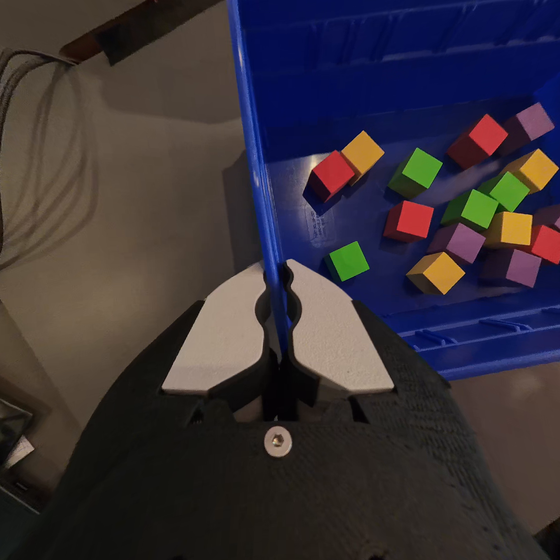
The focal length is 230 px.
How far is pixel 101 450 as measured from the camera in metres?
0.05

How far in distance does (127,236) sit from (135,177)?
2.09 inches

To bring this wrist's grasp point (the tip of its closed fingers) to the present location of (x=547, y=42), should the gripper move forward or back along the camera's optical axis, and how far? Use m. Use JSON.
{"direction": "forward", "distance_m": 0.025}

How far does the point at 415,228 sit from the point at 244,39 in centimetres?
17.1

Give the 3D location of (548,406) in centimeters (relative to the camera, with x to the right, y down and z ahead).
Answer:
(24.9, 11.8, 21.8)

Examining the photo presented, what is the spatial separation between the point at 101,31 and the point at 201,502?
34.1cm

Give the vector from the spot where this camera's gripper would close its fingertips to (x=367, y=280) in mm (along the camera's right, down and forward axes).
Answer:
(79, 10, 67)

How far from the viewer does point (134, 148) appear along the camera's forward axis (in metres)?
0.21

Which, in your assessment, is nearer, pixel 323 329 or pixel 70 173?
pixel 323 329

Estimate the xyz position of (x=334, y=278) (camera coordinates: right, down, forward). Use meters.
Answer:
(0.047, -0.001, 0.204)

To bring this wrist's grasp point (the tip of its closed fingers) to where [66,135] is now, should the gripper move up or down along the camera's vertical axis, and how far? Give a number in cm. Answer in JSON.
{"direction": "up", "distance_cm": 11.8}

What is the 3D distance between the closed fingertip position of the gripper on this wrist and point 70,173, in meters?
0.21

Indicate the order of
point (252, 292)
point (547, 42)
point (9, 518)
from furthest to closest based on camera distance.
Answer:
point (9, 518)
point (547, 42)
point (252, 292)

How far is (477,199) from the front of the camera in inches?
7.49

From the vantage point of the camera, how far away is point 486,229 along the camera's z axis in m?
0.20

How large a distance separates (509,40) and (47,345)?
0.43 meters

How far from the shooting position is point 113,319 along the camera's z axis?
0.676 ft

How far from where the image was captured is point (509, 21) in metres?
0.15

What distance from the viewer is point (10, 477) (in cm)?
21.6

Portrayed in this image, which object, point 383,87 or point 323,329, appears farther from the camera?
point 383,87

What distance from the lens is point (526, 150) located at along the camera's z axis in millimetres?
218

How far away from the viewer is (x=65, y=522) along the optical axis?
0.138ft

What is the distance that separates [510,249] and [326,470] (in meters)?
0.24

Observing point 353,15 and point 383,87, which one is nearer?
point 353,15

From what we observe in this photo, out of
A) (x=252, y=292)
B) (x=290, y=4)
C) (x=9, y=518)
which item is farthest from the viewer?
(x=9, y=518)

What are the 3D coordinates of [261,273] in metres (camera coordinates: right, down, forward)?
(-0.009, -0.003, 0.112)

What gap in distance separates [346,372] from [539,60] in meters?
0.29
